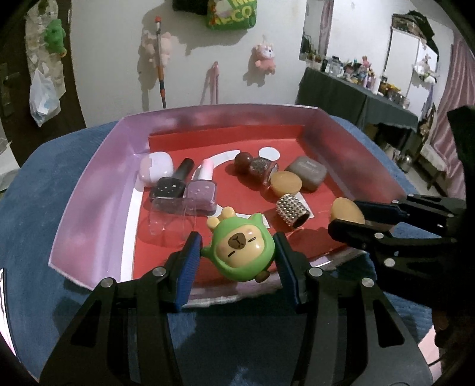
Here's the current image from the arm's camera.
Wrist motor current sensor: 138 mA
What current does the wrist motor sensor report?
138 mA

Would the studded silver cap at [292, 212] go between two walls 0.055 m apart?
yes

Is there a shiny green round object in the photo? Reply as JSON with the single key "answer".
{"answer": "yes"}

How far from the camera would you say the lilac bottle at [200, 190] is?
roughly 0.186 m

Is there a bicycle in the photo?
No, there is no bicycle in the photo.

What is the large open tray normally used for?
It is used for holding a group of smaller items together.

